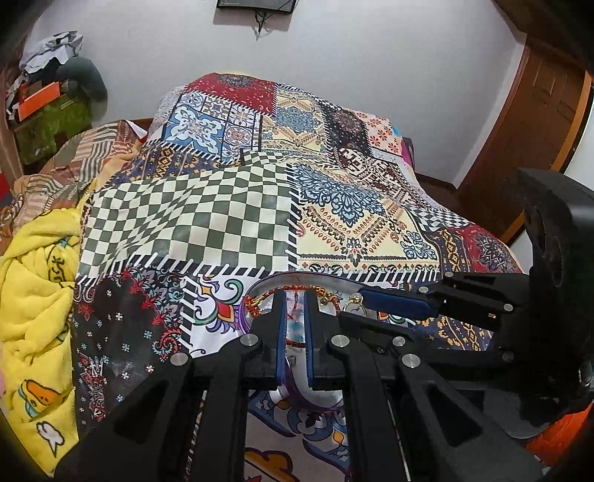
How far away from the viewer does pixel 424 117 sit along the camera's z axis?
135.3 centimetres

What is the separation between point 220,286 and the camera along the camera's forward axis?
0.165 meters

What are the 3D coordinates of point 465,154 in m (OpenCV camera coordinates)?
(1.591, -0.804, 1.626)

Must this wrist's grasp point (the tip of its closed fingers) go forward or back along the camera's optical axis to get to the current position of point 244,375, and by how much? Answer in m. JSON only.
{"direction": "back", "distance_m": 0.066}

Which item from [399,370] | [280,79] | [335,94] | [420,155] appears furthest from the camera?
[420,155]

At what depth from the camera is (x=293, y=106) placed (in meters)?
0.568

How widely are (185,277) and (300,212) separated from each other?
123 millimetres

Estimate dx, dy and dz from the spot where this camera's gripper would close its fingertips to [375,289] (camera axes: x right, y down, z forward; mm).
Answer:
(54, 0, 20)

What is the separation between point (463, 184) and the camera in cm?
173.6

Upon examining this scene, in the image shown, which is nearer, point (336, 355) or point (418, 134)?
point (336, 355)

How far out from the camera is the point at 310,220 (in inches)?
8.84

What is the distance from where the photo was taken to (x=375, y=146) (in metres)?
0.612

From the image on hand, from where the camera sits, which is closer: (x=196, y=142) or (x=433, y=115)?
(x=196, y=142)

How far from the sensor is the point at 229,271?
177 mm

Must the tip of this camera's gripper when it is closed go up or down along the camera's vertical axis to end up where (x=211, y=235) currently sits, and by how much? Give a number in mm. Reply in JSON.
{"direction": "up", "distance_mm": 37}

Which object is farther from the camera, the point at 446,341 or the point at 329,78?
the point at 329,78

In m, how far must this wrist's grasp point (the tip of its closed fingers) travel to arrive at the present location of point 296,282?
0.031

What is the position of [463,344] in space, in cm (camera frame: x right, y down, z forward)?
(18.6, 11.8, 18.6)

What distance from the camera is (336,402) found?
10.9cm

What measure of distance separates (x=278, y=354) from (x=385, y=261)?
169 mm

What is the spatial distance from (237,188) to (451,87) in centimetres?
187.4

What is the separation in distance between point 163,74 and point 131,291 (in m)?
1.413

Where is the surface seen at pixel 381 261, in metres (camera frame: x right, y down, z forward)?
(0.082, 0.023, 0.213)

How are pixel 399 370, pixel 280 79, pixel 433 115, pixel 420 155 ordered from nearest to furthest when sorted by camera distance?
pixel 399 370 → pixel 280 79 → pixel 433 115 → pixel 420 155

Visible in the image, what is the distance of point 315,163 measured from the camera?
0.397m

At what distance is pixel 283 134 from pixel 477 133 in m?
2.071

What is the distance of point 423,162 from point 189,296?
6.778ft
